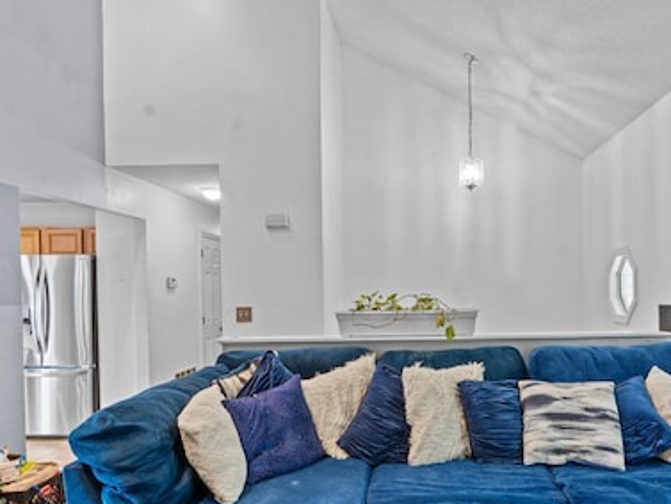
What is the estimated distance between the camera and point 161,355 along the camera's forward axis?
218 inches

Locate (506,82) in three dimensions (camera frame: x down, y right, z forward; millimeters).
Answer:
(-1350, 1377, 4745)

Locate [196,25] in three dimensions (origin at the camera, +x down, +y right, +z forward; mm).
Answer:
(-1615, -965, 4644)

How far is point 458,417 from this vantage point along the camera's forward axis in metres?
2.65

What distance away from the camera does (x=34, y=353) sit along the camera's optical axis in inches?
211

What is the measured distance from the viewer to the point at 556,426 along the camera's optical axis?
2492 mm

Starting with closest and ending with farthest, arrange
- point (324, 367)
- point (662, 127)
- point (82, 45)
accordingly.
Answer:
1. point (324, 367)
2. point (662, 127)
3. point (82, 45)

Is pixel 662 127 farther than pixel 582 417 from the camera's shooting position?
Yes

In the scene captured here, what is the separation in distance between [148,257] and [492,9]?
3.40 meters

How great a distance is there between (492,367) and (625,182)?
90.8 inches

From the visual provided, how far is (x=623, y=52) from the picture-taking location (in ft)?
10.8

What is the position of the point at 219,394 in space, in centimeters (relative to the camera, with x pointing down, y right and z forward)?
(58, -46, 246)

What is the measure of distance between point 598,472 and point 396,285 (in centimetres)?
345

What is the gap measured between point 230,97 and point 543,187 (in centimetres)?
297

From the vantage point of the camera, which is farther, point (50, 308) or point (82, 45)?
point (50, 308)

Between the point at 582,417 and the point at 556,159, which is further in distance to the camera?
the point at 556,159

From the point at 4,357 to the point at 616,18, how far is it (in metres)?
3.93

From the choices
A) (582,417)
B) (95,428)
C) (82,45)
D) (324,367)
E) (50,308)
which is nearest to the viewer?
(95,428)

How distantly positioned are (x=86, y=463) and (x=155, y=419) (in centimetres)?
24

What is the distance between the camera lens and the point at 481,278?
18.5 feet

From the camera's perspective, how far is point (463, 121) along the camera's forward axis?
18.8ft

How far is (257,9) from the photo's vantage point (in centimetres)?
459

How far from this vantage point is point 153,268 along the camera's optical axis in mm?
5434
